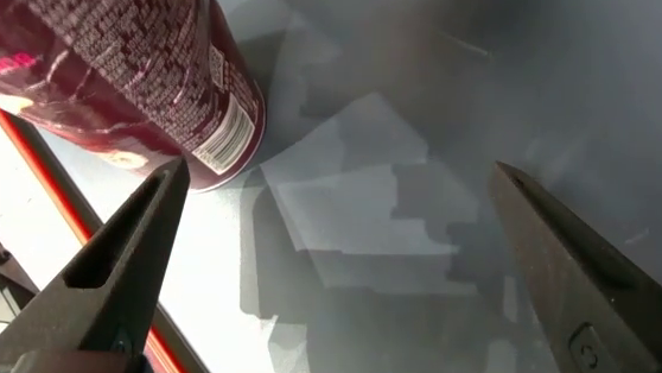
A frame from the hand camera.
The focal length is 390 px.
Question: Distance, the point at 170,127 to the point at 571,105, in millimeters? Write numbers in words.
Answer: one hundred eighty-four millimetres

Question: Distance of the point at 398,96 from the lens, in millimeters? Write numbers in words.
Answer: one hundred ninety-three millimetres

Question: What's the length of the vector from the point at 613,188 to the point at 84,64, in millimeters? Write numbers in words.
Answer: two hundred thirteen millimetres

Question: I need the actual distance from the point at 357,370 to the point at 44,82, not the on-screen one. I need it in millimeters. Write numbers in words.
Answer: one hundred forty-nine millimetres

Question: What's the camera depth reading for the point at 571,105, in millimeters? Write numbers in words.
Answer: one hundred ninety-three millimetres

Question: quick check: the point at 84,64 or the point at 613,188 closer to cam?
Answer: the point at 84,64

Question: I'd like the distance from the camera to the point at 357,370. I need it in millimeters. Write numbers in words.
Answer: one hundred sixty-four millimetres

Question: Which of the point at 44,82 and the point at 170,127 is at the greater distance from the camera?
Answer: the point at 170,127

